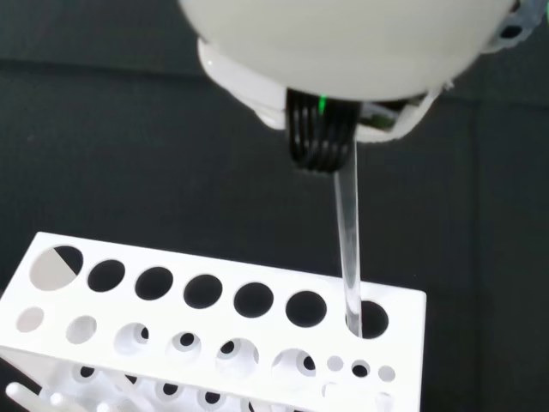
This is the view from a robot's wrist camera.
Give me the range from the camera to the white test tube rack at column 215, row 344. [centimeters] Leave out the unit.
27.1
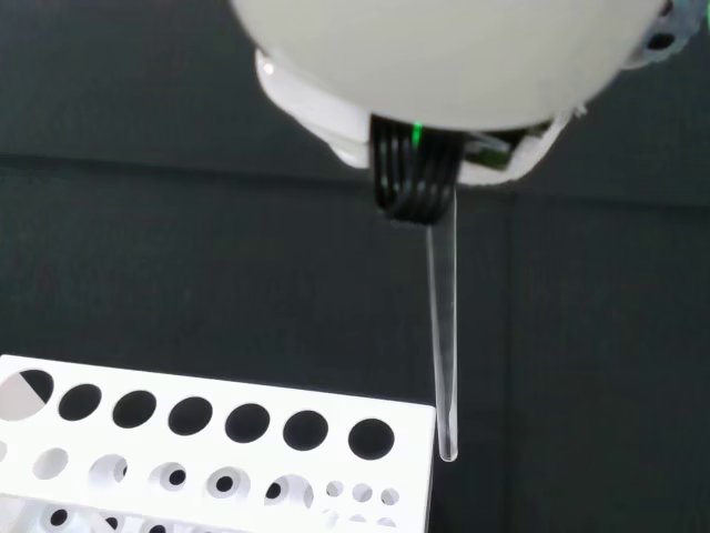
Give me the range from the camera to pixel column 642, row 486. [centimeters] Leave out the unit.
38.8
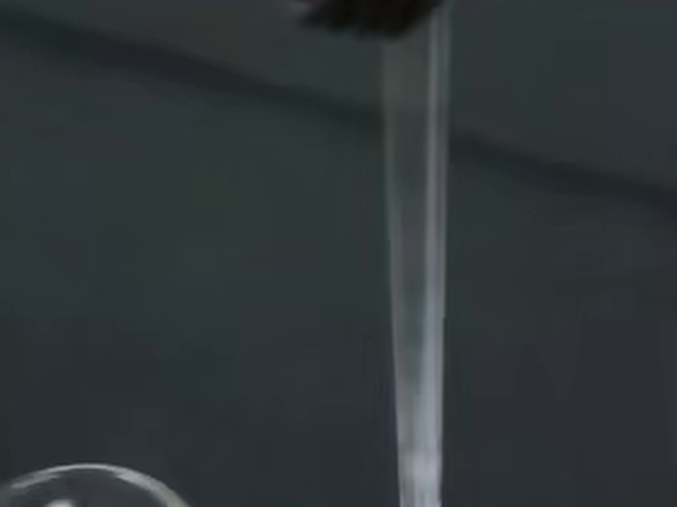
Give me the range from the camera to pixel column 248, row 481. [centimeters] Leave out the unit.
50.5
